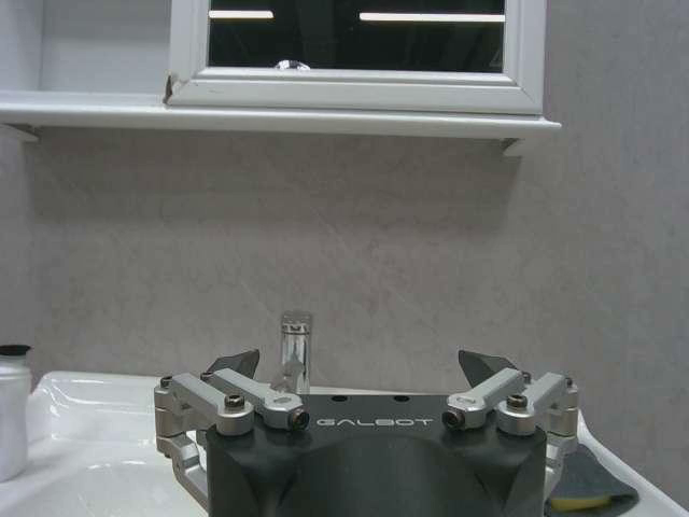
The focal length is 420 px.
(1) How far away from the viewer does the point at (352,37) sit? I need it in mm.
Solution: 599 mm
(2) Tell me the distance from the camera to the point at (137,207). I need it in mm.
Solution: 659 mm
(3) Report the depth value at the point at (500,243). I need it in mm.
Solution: 588 mm
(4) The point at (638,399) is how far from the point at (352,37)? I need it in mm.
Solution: 644 mm
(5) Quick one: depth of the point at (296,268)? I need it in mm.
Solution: 642 mm
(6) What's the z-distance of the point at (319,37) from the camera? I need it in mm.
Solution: 602 mm
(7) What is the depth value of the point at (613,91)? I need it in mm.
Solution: 570 mm
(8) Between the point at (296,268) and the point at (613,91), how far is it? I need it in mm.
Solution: 508 mm
